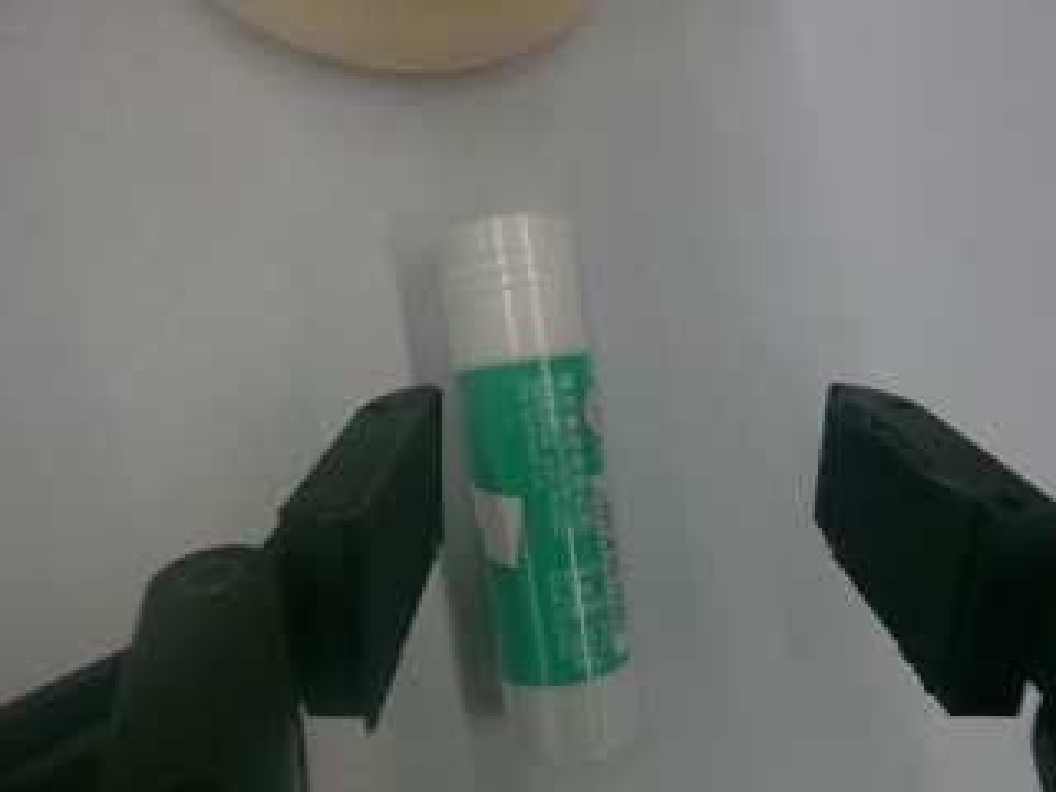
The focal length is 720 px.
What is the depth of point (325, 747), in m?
0.13
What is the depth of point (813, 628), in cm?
16.4
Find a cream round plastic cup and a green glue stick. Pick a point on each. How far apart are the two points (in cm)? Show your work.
Cream round plastic cup: pixel (414, 37), depth ≈ 12.7 cm
Green glue stick: pixel (516, 321), depth ≈ 12.5 cm
Offset in the image plane ≈ 5.4 cm
Depth offset = 12.7 - 12.5 = 0.2 cm
Total distance = sqrt(offset in the image plane^2 + depth offset^2) = sqrt(5.4^2 + 0.2^2) = 5.4 cm
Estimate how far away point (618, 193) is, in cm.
15.5
